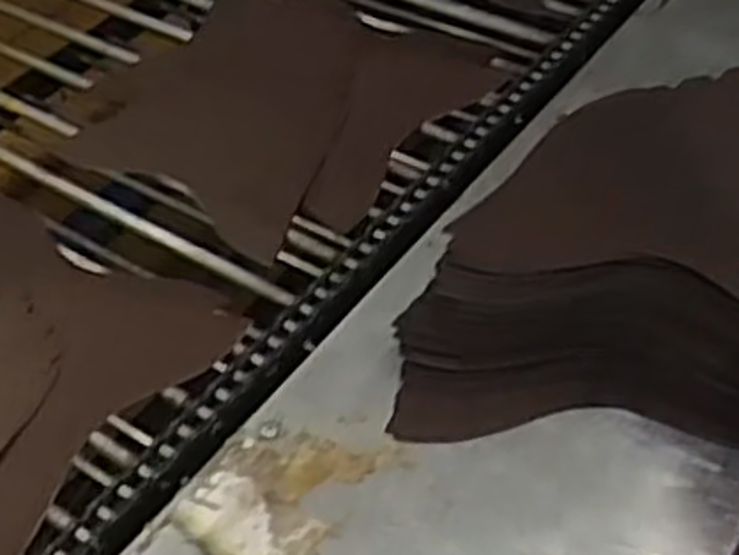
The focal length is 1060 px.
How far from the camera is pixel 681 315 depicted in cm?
64.5

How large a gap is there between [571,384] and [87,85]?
0.56 m

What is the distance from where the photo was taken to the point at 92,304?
0.77 m

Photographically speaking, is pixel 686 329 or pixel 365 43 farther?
pixel 365 43

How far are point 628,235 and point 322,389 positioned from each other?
22.0 cm

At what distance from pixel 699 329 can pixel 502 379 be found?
123mm

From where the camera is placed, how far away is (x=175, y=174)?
3.008 ft

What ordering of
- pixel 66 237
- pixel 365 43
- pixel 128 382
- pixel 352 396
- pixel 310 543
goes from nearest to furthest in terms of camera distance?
1. pixel 310 543
2. pixel 352 396
3. pixel 128 382
4. pixel 66 237
5. pixel 365 43

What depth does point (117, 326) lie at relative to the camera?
764 millimetres

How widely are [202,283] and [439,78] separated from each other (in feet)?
1.04

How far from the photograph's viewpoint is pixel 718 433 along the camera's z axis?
654 millimetres

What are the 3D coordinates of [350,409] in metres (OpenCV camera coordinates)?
(-0.012, 0.086, 0.690)

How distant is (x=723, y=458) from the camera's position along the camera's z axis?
2.132 feet

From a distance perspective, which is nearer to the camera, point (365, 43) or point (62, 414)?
point (62, 414)

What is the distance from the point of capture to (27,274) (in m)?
0.81

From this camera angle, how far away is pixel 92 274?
31.65 inches

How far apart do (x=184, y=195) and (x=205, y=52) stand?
7.65 inches

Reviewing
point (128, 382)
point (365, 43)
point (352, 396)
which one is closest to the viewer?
point (352, 396)

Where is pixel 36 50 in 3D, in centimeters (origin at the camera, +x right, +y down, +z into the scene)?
(-33.2, -22.6, 105.3)

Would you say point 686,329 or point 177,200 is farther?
point 177,200

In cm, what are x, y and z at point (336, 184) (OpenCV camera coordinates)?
(-3.0, -8.4, 95.9)

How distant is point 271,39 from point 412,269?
0.36 m

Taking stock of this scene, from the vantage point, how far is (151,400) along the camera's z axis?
72.5cm
